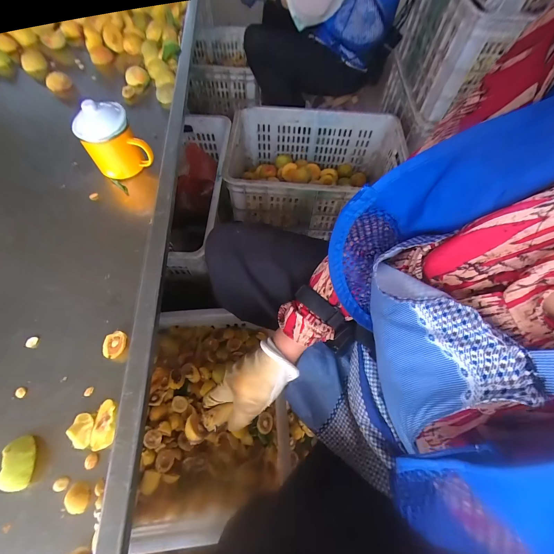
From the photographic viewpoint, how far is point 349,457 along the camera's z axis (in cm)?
33.5

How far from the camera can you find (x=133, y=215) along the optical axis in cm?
54.8

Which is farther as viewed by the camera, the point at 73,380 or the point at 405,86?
the point at 405,86

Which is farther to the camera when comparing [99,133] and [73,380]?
[99,133]

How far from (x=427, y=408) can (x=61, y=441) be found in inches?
16.43

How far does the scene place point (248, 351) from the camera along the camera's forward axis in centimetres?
59.9

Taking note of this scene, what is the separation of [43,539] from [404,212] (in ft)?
1.65

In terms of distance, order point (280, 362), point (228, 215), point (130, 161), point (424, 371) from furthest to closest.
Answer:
1. point (228, 215)
2. point (130, 161)
3. point (280, 362)
4. point (424, 371)

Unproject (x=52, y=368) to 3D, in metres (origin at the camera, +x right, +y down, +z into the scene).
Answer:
(-0.313, 0.128, 0.380)

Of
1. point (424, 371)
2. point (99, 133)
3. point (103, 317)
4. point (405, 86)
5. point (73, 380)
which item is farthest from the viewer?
point (405, 86)

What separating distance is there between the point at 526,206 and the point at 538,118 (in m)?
0.04

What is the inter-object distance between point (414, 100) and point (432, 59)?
11.9cm

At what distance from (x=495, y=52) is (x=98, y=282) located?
105.4cm

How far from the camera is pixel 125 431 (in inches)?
11.74

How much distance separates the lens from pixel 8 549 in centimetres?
29.2

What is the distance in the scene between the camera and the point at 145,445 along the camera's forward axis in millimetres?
470

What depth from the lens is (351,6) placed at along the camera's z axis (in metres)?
0.79

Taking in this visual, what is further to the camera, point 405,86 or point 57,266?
point 405,86

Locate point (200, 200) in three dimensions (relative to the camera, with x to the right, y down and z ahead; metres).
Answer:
(-0.256, -0.255, 0.910)

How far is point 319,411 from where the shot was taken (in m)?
0.39

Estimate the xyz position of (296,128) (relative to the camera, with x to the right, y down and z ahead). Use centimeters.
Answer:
(6.8, -51.7, 94.9)

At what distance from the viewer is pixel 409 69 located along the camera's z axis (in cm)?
95.3

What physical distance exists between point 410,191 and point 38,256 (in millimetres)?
556
